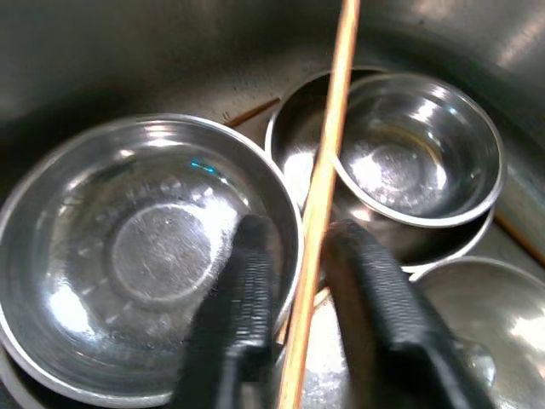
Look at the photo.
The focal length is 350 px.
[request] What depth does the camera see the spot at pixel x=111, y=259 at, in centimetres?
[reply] About 22.5 centimetres
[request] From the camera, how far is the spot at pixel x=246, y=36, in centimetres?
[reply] About 28.3 centimetres
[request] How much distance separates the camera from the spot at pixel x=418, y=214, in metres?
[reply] About 0.281 metres
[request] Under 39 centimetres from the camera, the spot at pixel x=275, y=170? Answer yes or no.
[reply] Yes
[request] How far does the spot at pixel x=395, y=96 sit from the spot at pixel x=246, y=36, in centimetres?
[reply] About 13.9 centimetres
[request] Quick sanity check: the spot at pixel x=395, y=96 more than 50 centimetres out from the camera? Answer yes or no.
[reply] No
